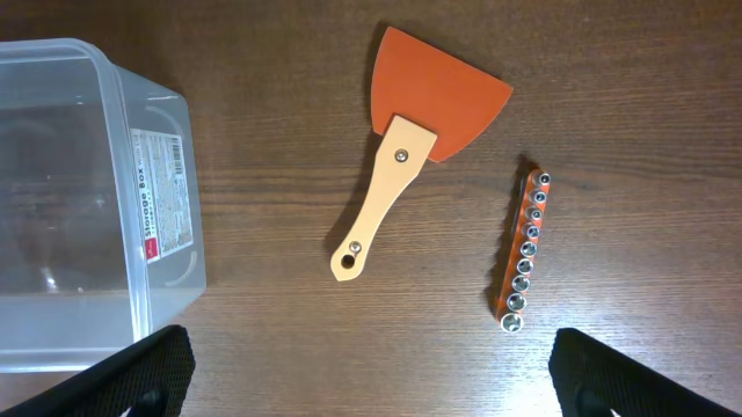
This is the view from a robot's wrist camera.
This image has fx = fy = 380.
Which side of the container @ (104, 271) do I nudge, left or right, so it ends up closer to the middle of the image?
left
The container @ (104, 271) gets reached by a sideways scan starting at the image centre if the scan goes which way, right or left?
left
